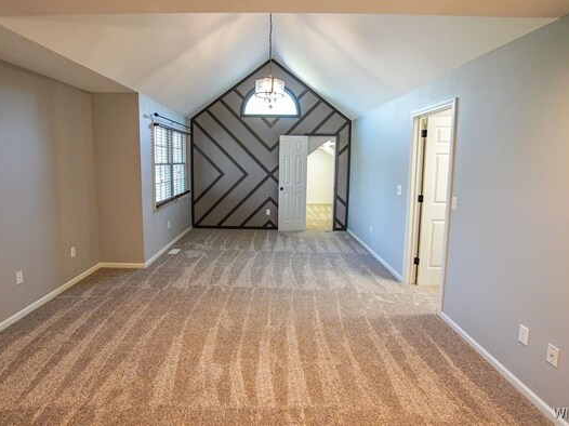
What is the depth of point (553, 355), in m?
1.748
